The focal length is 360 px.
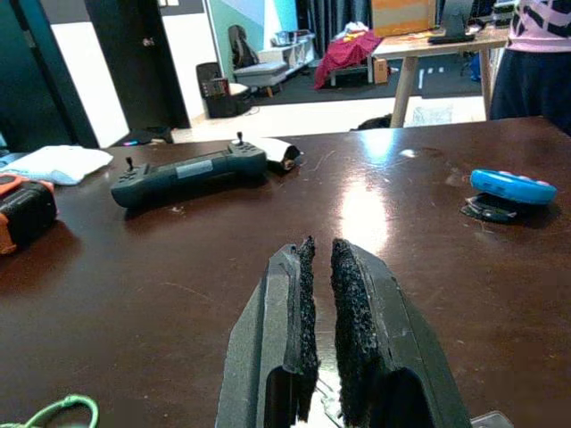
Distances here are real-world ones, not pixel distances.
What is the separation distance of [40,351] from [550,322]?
346 mm

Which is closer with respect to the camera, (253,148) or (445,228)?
(445,228)

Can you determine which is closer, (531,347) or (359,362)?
(359,362)

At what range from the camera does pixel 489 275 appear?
0.26 metres

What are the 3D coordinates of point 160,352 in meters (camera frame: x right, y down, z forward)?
(-0.086, 0.100, 0.248)

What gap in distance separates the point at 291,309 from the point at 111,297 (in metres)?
0.28

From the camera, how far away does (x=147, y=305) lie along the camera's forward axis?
296 mm

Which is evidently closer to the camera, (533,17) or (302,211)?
(302,211)

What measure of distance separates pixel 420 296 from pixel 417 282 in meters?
0.01

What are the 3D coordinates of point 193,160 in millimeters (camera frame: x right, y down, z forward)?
(-124, -64, 486)

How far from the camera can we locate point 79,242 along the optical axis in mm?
410

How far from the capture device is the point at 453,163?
1.474 feet

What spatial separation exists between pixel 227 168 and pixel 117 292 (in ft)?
0.73

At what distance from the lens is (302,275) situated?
9.0cm

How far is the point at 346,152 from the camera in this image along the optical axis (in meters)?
0.53

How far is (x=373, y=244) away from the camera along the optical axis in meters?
0.32

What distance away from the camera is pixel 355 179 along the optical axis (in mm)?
453

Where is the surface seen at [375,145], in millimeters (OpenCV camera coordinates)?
(134, -92, 539)

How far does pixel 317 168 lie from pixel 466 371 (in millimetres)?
338

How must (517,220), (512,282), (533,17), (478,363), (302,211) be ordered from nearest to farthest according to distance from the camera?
1. (478,363)
2. (512,282)
3. (517,220)
4. (302,211)
5. (533,17)

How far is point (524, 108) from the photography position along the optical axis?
0.72 metres

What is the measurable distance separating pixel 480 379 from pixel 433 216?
0.583ft

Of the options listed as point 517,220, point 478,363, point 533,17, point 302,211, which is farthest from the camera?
point 533,17
